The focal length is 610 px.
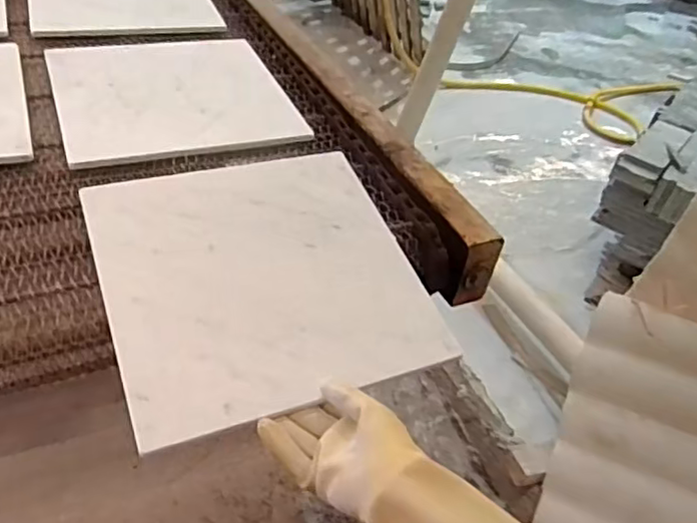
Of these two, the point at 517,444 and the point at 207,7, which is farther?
the point at 517,444

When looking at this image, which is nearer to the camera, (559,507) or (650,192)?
(559,507)

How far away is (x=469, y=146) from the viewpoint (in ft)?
7.422

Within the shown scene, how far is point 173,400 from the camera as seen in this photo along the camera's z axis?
1.640 ft

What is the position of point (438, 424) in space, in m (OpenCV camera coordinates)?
(0.196, 0.358, 1.345)

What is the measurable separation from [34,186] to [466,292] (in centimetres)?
50.0

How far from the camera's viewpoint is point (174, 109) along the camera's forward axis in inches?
30.81

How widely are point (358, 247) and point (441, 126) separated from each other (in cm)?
196.9

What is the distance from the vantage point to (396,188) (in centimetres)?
74.5

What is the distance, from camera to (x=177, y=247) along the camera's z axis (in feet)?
1.955

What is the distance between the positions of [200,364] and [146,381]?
0.046 metres

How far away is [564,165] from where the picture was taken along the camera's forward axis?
2244 mm

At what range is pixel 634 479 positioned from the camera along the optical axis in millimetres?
1133

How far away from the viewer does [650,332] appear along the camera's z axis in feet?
3.963

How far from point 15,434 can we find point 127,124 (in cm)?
77.8

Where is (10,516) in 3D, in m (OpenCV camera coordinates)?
(-0.610, 0.460, 1.091)

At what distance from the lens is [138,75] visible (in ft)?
2.744

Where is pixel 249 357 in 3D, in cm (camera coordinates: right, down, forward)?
(-8.7, 8.4, 53.6)

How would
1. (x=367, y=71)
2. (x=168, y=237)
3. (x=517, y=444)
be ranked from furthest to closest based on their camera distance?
(x=367, y=71) → (x=517, y=444) → (x=168, y=237)

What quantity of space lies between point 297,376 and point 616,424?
84.3 centimetres

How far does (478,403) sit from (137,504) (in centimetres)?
71.4

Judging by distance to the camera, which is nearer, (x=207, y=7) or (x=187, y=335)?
(x=187, y=335)

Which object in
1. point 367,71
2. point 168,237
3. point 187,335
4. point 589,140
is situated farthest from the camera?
point 367,71
